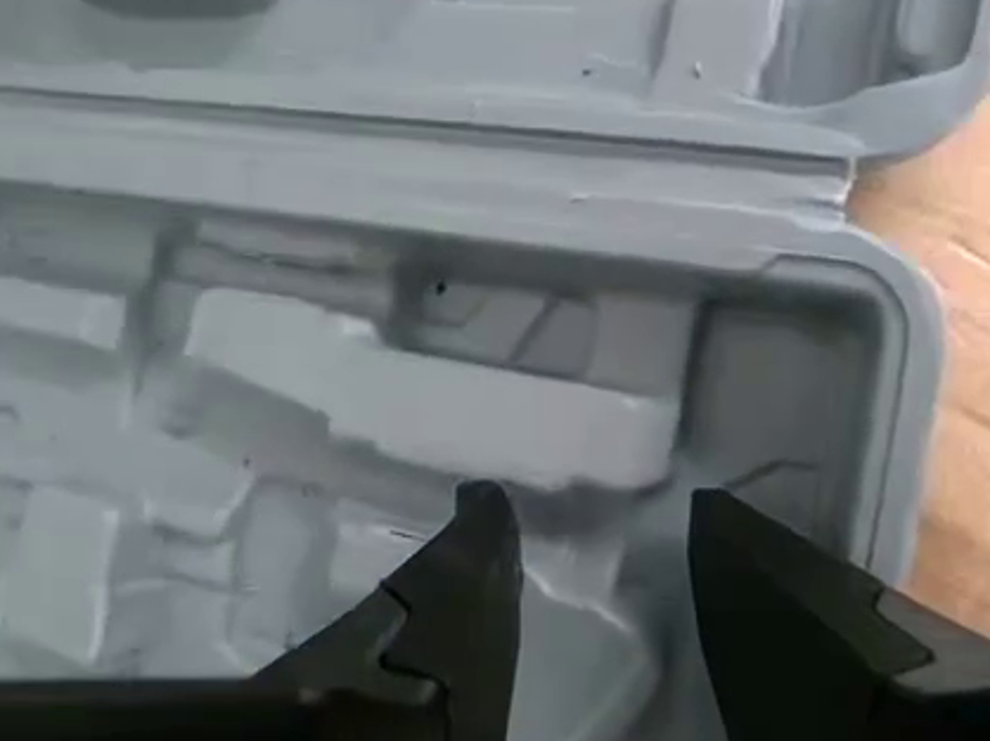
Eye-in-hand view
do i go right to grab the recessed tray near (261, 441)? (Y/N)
N.
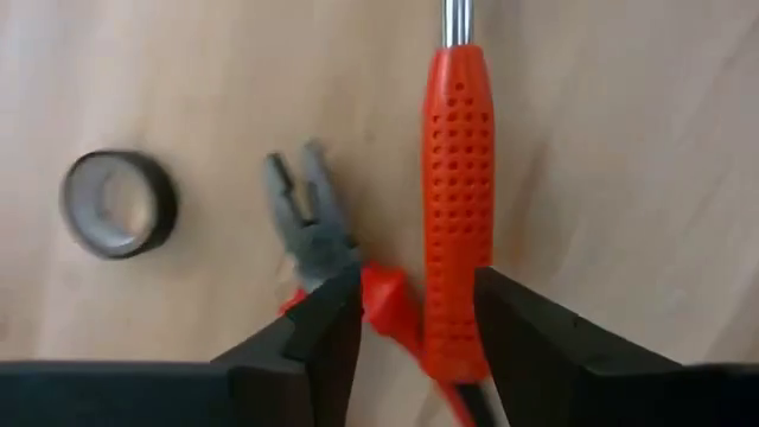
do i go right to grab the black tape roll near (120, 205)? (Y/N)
N.
